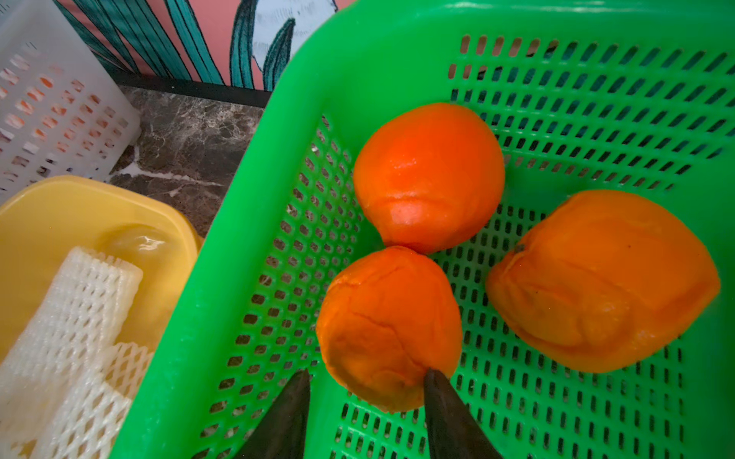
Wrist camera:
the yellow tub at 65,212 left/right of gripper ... left
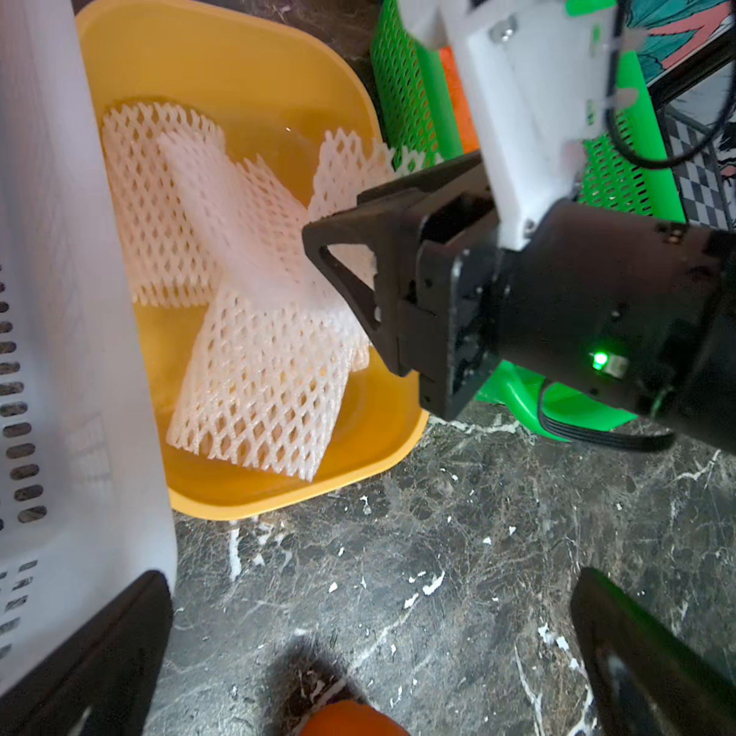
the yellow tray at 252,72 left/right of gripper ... left
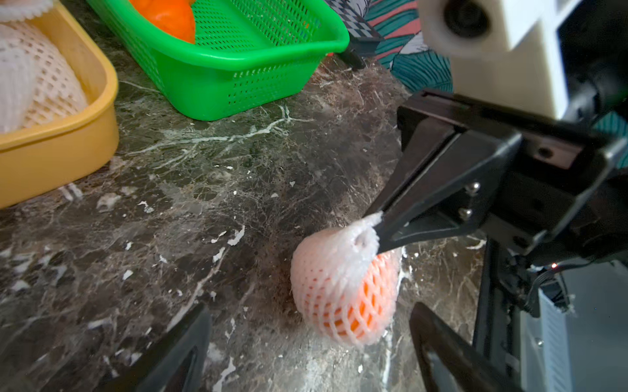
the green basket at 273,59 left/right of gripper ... left
